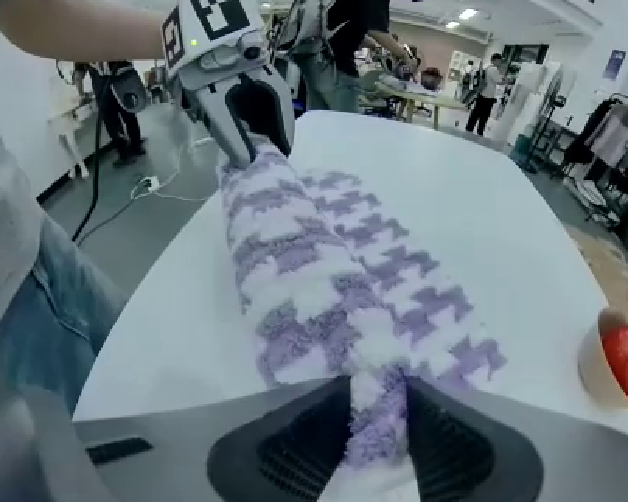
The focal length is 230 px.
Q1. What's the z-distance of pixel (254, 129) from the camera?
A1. approx. 29.5 cm

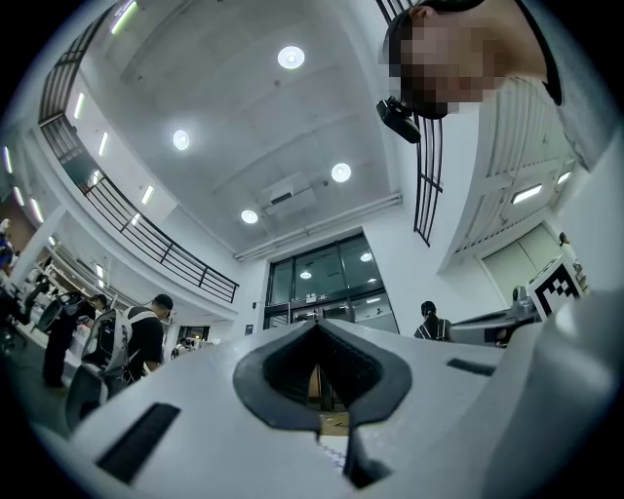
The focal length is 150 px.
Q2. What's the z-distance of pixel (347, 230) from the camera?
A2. approx. 422.8 cm

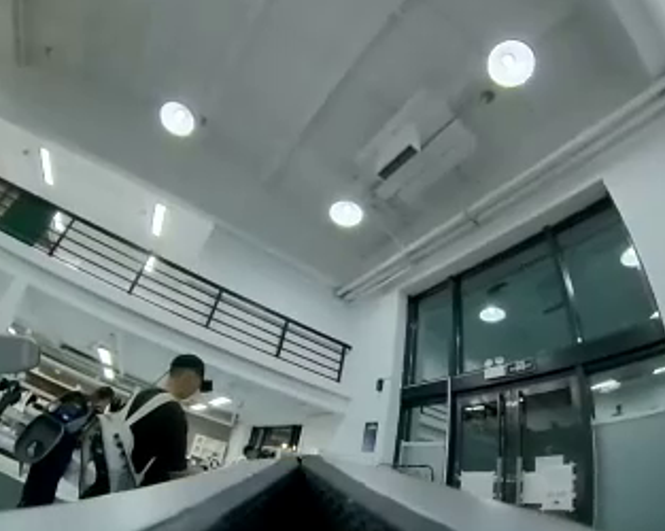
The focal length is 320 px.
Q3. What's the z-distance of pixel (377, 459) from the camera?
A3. approx. 401.8 cm

